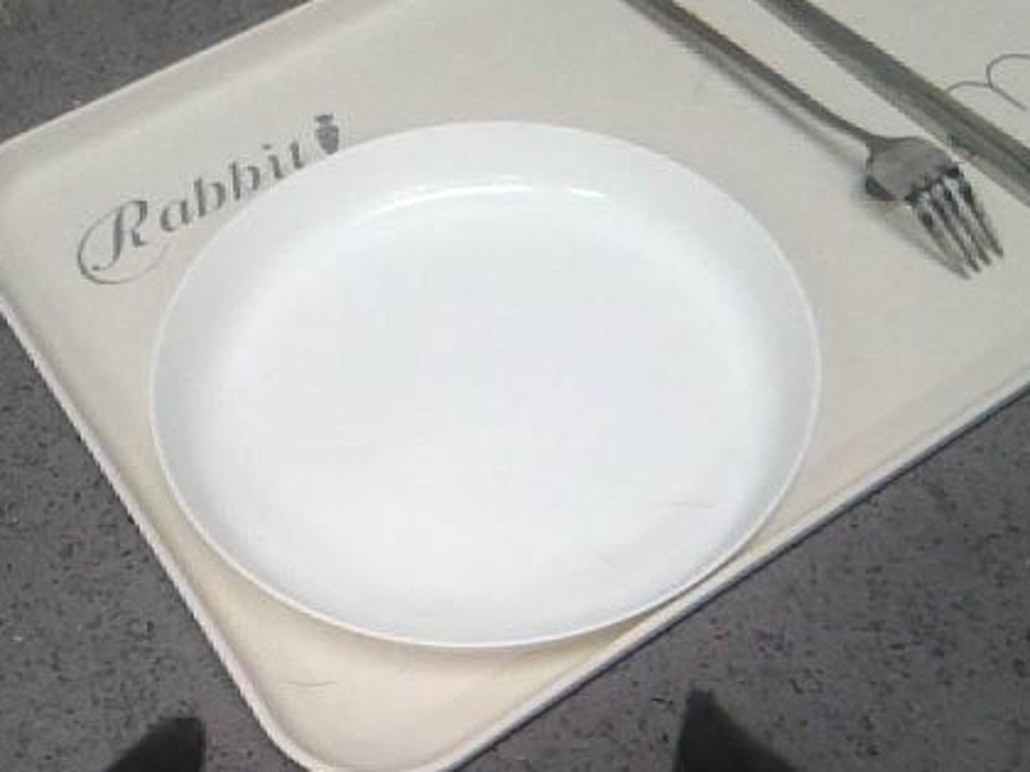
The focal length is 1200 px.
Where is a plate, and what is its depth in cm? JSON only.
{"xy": [489, 368], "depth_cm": 35.3}
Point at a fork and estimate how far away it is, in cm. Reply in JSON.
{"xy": [913, 172], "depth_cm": 36.7}
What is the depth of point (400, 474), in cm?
33.5
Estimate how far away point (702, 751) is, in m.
0.113
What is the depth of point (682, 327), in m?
0.355
